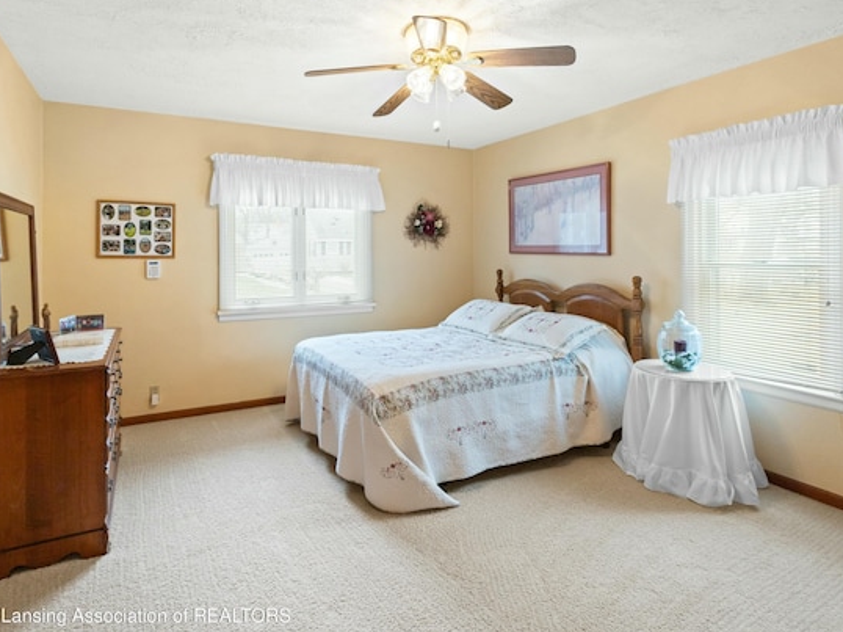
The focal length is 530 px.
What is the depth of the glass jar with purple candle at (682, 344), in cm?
316.8
